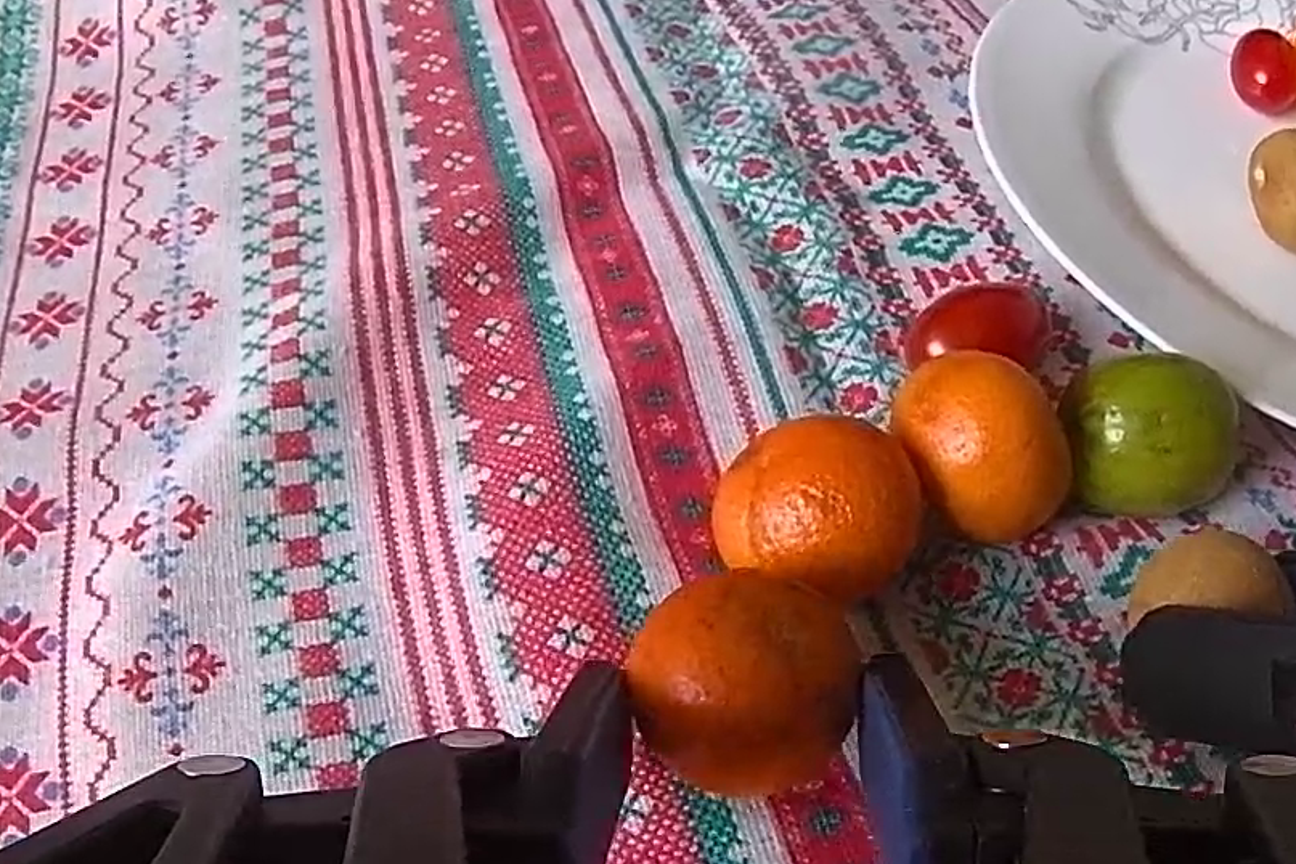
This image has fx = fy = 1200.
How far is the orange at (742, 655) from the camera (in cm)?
15.1
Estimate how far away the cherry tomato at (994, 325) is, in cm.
23.1
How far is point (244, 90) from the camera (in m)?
0.289
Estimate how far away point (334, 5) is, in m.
0.311
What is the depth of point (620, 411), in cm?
21.5
